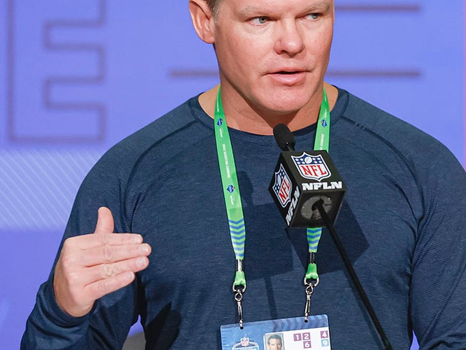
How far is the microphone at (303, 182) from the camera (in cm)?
409.7
